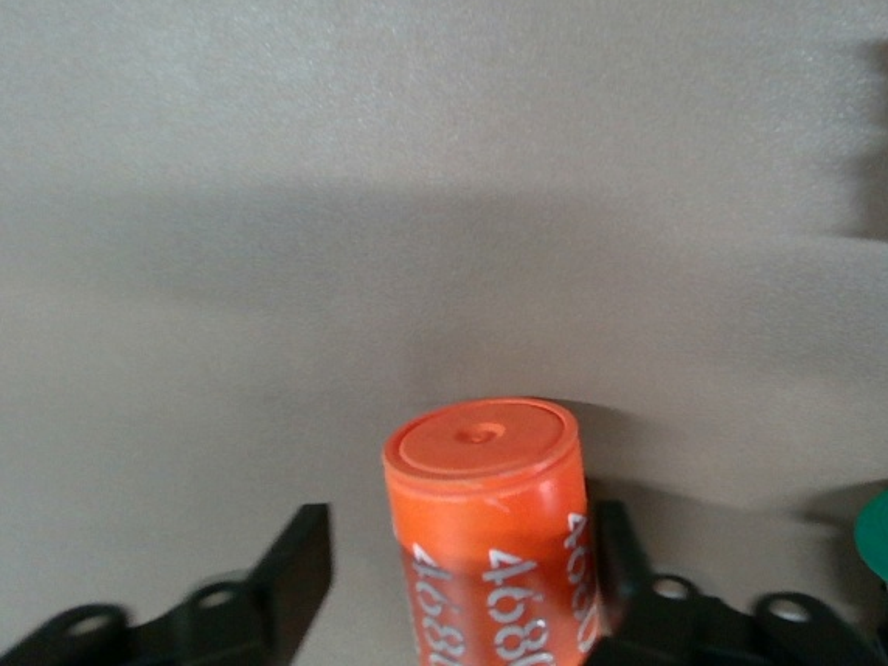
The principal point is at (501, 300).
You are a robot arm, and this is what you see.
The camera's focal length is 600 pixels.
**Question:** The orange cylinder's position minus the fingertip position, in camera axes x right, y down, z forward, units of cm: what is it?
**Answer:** (0.7, -2.7, -4.3)

